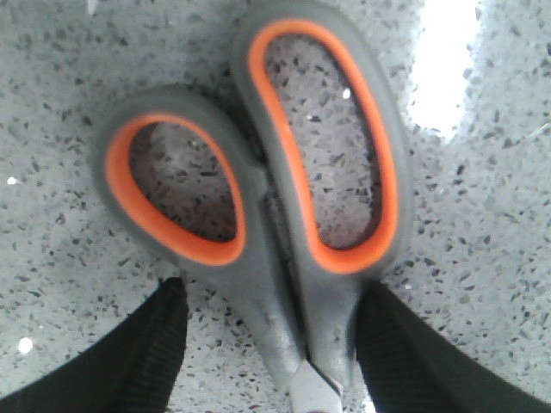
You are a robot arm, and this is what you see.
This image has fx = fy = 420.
1. am i right that the spot at pixel (256, 367) is further from camera than the spot at pixel (455, 362)
yep
2. what depth is the spot at pixel (479, 24) at
Report lengths in mm. Digits only.
98
3. Report the depth value at the spot at pixel (405, 379). Report lengths in mm. Digits only.
84
4. Please determine whether the spot at pixel (547, 385) is closer to the camera than the spot at pixel (355, 106).
nope
5. Does the gap between the lens and the spot at pixel (271, 214) exceed 200 mm?
nope
